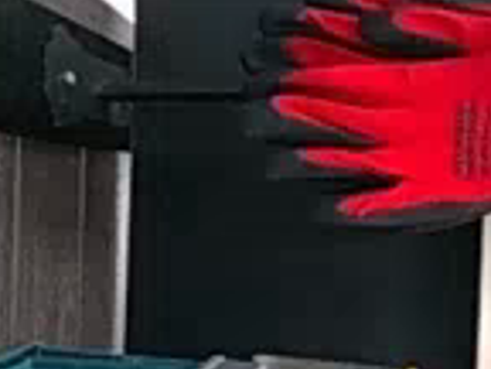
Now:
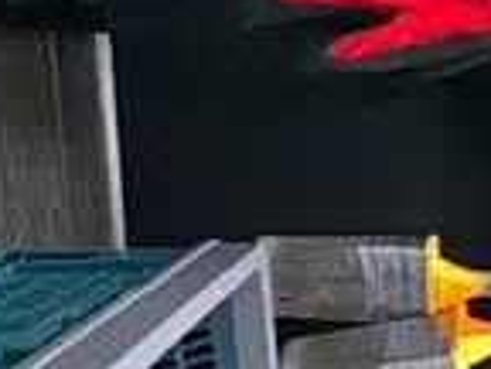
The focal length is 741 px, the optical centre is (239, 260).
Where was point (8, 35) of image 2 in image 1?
[49, 152]
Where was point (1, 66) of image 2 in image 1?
[40, 179]
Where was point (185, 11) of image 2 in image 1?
[204, 143]
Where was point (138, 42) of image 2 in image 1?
[157, 164]
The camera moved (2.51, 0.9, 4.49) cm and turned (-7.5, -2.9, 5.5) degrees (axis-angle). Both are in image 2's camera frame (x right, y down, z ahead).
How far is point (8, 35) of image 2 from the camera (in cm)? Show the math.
Match in image 1: (49, 152)
Lens distortion: small
Without the rotation = (49, 152) rotated by (7.5, 2.9, -5.5) degrees = (70, 70)
Parallax in x = 70 − 8 = 62 px
Pixels from centre = 70 − 239 = -169 px
Depth = (focal length × move right − pixels from centre × move ahead) / parallax = (741 × 2.51 − (-169) × 4.49) / 62 = (1859.91 − (-758.81)) / 62 = 2618.72 / 62 = 42.2 cm
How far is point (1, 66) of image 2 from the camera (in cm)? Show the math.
Match in image 1: (40, 179)
Lens distortion: small
Without the rotation = (40, 179) rotated by (7.5, 2.9, -5.5) degrees = (64, 99)
Parallax in x = 64 − 1 = 63 px
Pixels from centre = 64 − 239 = -175 px
Depth = (focal length × move right − pixels from centre × move ahead) / parallax = (741 × 2.51 − (-175) × 4.49) / 63 = (1859.91 − (-785.75)) / 63 = 2645.66 / 63 = 42.0 cm
